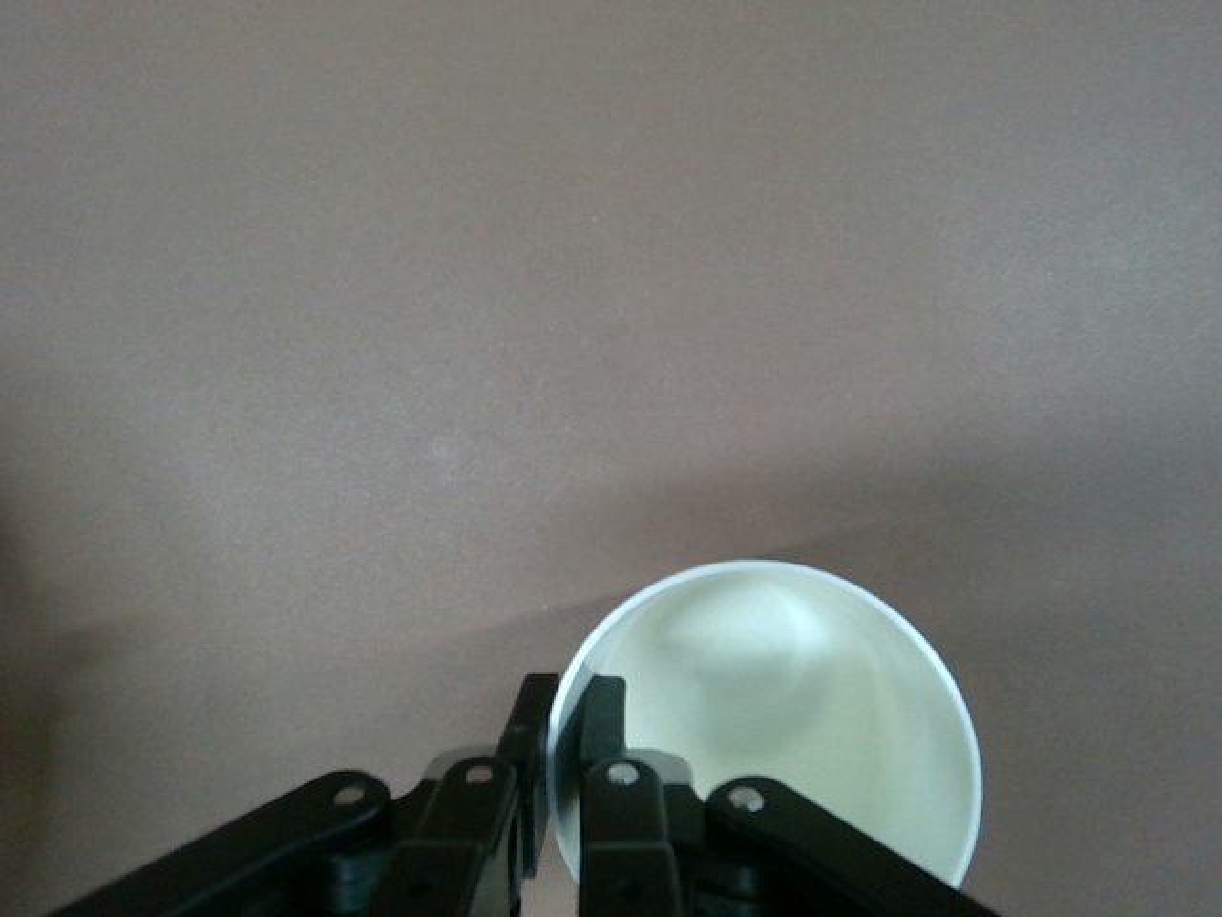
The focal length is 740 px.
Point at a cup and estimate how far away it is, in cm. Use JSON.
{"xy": [760, 667], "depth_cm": 20.8}
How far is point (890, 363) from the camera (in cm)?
21.5
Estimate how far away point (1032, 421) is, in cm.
21.2
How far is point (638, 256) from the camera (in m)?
0.219
